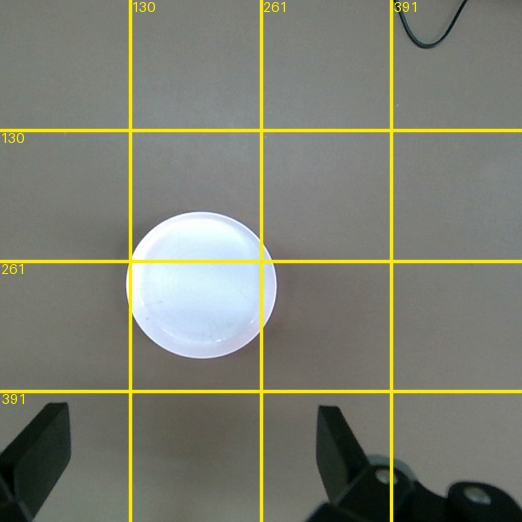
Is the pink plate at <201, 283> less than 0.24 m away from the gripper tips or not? No.
